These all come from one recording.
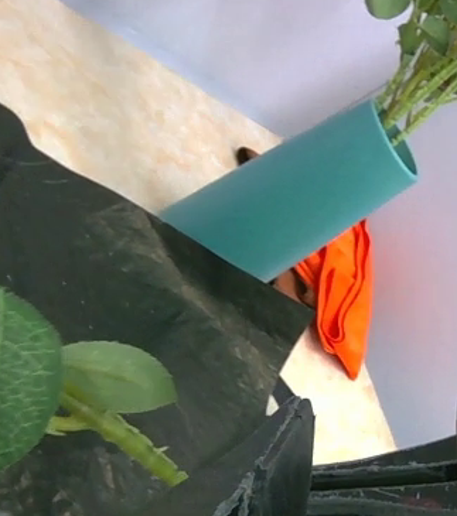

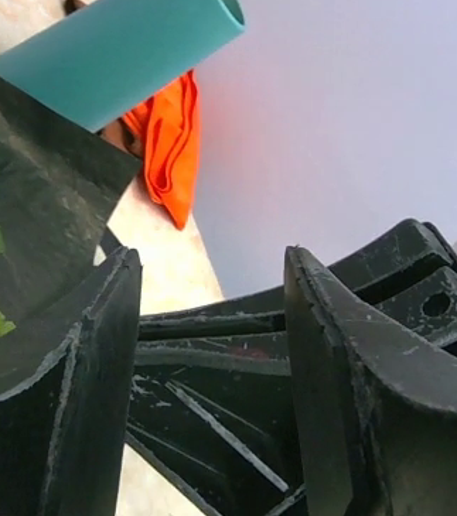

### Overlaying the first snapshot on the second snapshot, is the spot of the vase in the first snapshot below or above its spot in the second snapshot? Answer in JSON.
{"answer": "below"}

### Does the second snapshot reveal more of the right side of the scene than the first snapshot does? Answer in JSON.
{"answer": "yes"}

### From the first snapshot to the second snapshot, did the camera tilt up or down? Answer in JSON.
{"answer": "down"}

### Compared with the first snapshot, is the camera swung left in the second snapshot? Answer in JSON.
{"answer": "no"}

